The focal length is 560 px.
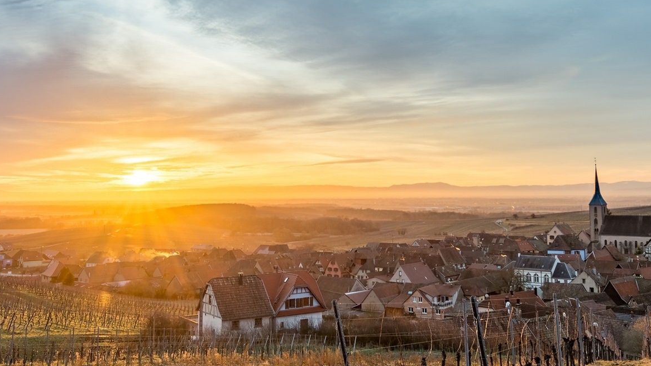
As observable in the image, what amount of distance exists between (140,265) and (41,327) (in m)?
45.5

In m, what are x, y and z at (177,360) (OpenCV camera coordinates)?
(-5.97, 7.36, 24.18)

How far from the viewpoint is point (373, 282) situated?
57.2 meters

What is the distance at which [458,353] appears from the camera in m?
13.8

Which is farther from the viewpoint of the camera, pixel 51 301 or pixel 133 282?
pixel 133 282

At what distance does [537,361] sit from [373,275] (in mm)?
57949

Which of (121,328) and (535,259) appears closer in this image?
(121,328)

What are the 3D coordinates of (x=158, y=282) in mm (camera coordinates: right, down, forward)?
(-20587, 12582, 73972)

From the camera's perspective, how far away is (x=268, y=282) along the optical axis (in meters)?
44.0

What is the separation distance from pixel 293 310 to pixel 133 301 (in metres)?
24.8

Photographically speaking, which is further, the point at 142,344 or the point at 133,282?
the point at 133,282

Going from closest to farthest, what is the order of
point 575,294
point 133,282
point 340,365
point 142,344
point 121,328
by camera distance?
point 340,365, point 142,344, point 121,328, point 575,294, point 133,282

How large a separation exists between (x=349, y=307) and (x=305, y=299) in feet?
28.3

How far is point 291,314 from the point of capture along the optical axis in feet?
137

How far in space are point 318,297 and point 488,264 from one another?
32.9 meters

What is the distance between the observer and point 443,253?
251ft

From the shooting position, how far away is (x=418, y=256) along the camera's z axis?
247ft

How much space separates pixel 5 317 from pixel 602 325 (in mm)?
37559

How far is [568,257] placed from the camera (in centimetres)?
7010

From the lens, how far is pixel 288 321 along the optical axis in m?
41.8

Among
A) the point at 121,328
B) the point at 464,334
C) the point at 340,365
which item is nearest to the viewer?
the point at 464,334

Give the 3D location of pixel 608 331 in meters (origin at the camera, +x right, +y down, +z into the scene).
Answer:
(16.30, 8.64, 30.57)

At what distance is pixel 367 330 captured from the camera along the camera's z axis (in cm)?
3781
